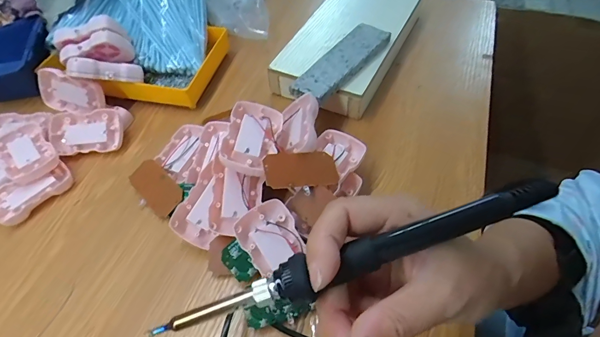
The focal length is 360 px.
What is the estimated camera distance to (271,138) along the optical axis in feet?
1.225

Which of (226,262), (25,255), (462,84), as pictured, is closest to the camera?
(226,262)

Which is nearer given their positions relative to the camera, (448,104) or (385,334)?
(385,334)

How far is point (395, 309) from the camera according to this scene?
16.3 centimetres

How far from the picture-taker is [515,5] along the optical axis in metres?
2.174

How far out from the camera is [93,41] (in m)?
0.459

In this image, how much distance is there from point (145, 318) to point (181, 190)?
133mm

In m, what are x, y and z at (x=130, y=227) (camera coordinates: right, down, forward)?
(-0.184, 0.064, 0.394)

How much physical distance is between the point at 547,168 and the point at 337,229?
4.067ft

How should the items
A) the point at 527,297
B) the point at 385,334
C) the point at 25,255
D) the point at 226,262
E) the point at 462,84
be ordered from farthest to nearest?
the point at 462,84 → the point at 25,255 → the point at 226,262 → the point at 527,297 → the point at 385,334

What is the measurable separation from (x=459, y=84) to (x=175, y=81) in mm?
402

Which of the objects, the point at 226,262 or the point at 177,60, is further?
the point at 177,60

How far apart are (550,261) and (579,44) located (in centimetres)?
96.9

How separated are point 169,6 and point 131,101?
14.7 centimetres

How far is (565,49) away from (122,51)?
107.5 cm

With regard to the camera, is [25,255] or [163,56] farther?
[163,56]

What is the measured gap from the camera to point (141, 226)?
39.3 cm

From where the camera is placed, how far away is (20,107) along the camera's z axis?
1.775 feet

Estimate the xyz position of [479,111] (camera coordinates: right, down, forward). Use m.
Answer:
(0.233, -0.074, 0.472)

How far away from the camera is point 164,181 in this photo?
1.349 ft

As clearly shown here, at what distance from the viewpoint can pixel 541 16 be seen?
3.012ft

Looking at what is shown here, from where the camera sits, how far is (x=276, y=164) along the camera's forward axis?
1.162ft

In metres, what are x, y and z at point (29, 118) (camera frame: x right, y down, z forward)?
(-0.368, -0.069, 0.494)
